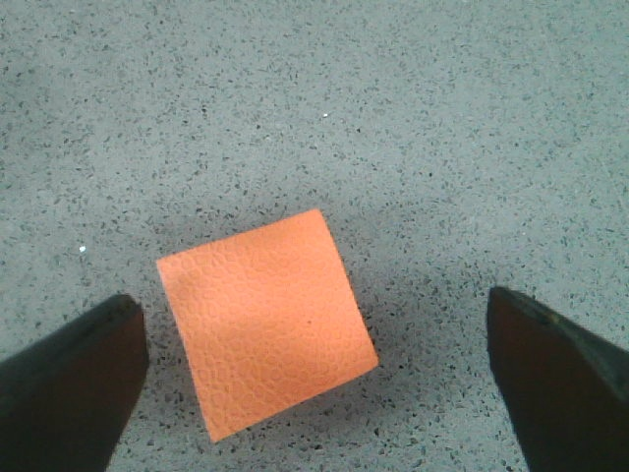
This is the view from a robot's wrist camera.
Q1. Calculate the distance from point [182, 59] to point [400, 166].
Options: 282 millimetres | 62 millimetres | 600 millimetres | 132 millimetres
A1. 132 millimetres

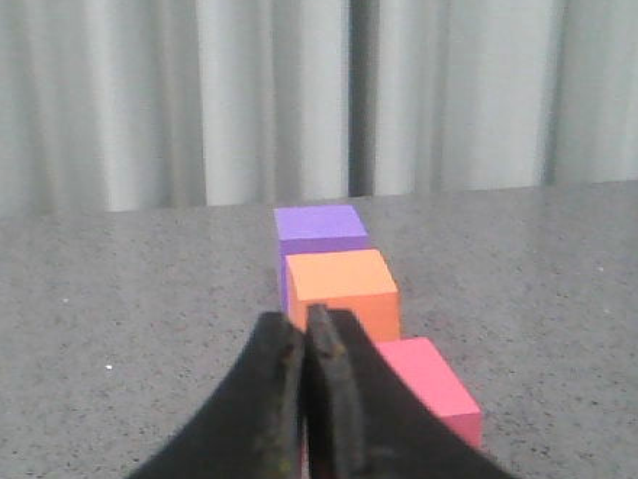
Q2. Calculate the distance from point [239, 157] to point [495, 353].
Options: 202 millimetres | 66 millimetres | 115 millimetres | 353 millimetres
A2. 353 millimetres

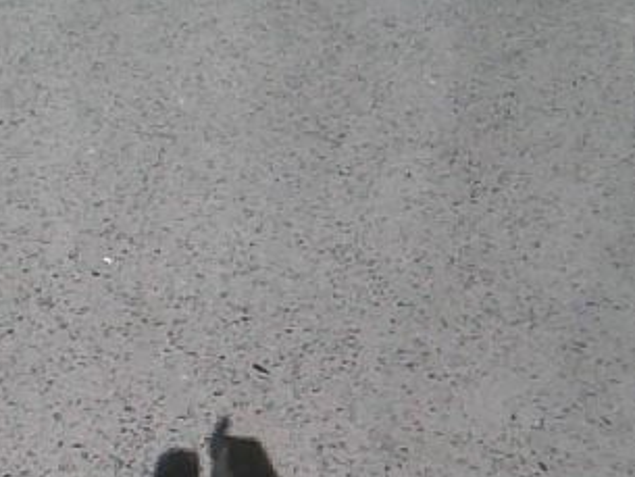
Q3. Calculate the distance from point [398, 463] to point [375, 130].
Options: 95 millimetres | 47 millimetres | 192 millimetres | 388 millimetres
A3. 192 millimetres

